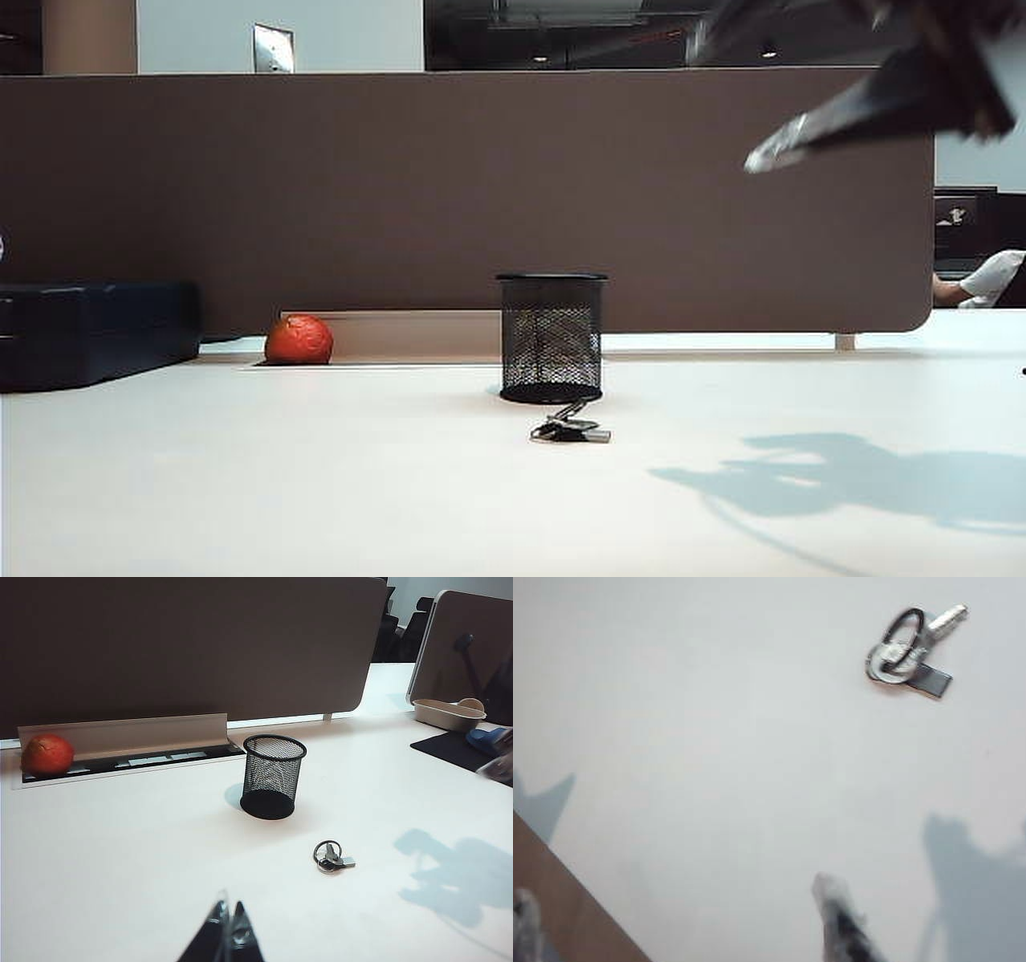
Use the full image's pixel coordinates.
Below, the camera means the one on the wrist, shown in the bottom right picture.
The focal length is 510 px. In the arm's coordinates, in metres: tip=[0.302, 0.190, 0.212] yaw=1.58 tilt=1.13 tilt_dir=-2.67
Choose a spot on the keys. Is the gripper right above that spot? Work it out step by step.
Keys: at (907, 650)
Where the gripper would land: (1002, 921)
Offset right in the image ≈ -0.019 m
Offset up in the image ≈ 0.130 m
Image right, in the arm's axes = (cos(yaw), sin(yaw)) = (cos(1.58), sin(1.58)) = (-0.009, 1.000)
Image up, in the arm's axes = (-sin(yaw), cos(yaw)) = (-1.000, -0.009)
Move = offset right × image right + offset up × image up = -0.019 × (-0.009, 1.000) + 0.130 × (-1.000, -0.009) = (-0.130, -0.020) m
Target = tip + move = (0.302, 0.190) + (-0.130, -0.020) = (0.172, 0.170) m
Length of the move = √((-0.130)² + (-0.020)²) = 0.132 m
Lined up (within 0.02 m)? 0.132 ≥ 0.02, so no
